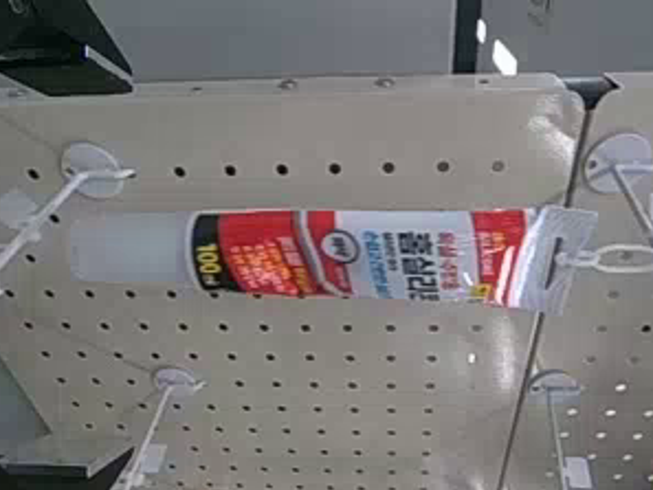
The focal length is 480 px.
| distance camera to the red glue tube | 18.1 centimeters |
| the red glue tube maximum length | 19.2 centimeters |
